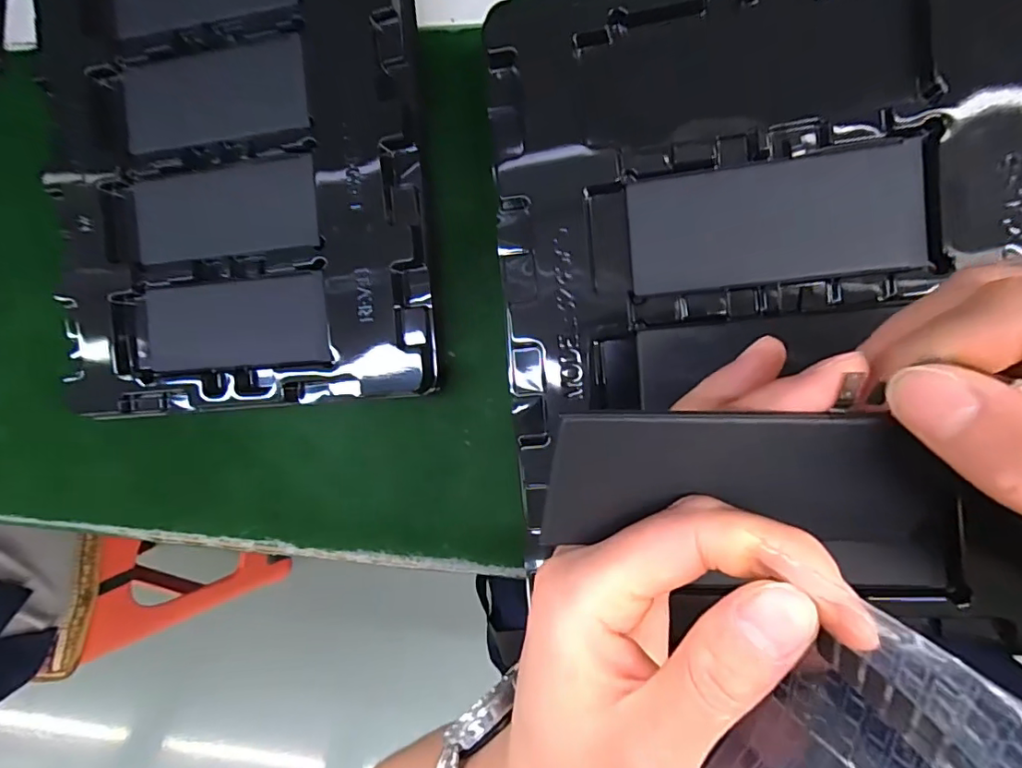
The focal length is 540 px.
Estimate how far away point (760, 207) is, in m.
0.211
